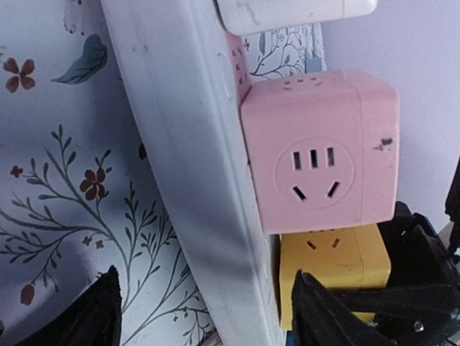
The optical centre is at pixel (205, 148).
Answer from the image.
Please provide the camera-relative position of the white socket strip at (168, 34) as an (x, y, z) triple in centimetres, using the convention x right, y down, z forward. -1.1, -3.2, 7.3
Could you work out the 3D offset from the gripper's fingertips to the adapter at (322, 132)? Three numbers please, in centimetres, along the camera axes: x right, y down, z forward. 4.1, -5.7, -0.3
